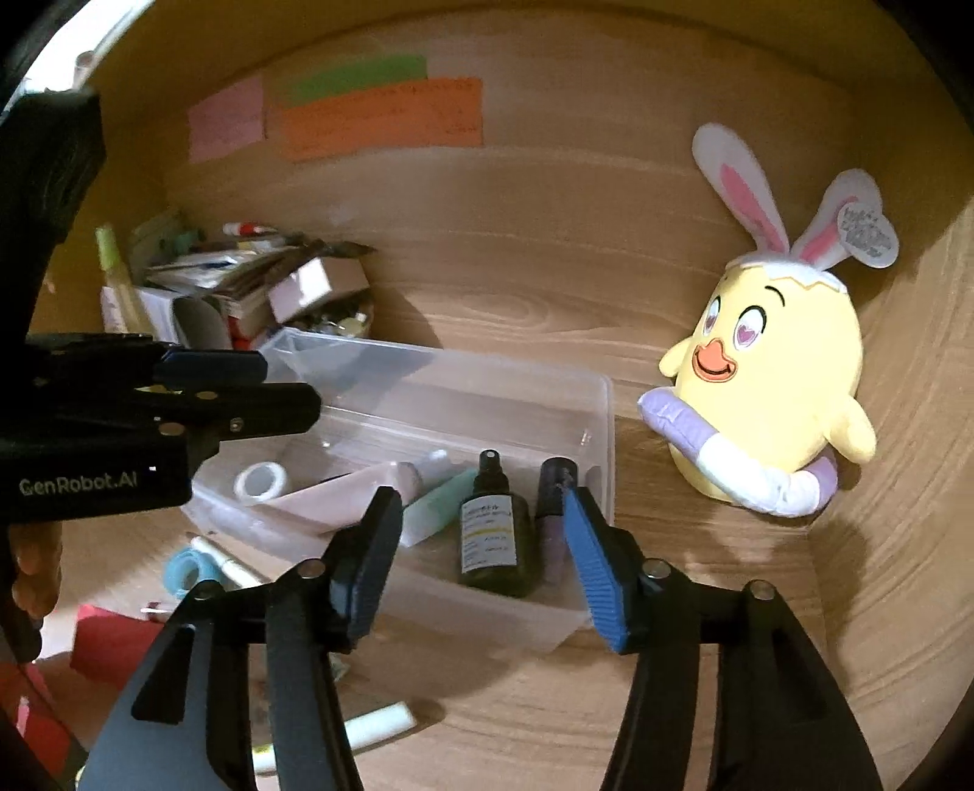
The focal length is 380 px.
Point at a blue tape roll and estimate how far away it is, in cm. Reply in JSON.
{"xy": [187, 567], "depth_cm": 17.7}
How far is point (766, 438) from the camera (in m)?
0.170
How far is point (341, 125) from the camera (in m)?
0.263
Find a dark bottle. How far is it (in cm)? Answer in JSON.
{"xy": [498, 536], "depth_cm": 18.0}
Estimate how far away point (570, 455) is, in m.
0.278
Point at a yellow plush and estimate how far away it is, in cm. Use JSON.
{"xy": [769, 366], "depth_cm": 16.7}
